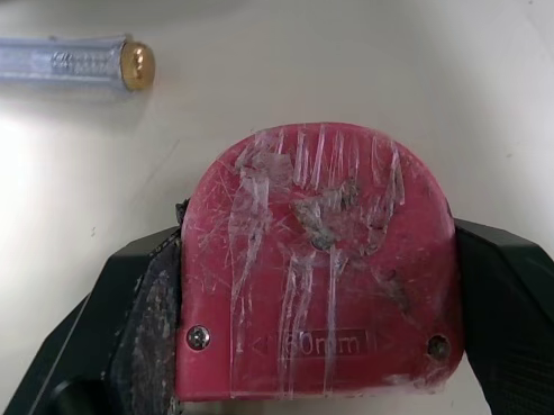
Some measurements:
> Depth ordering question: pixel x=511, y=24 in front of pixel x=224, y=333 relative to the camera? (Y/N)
N
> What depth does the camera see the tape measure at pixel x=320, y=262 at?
8.5 cm
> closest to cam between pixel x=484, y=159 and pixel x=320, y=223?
pixel x=320, y=223
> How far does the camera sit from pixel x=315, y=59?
11.7 cm
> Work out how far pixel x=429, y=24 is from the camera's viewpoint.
12.2 cm
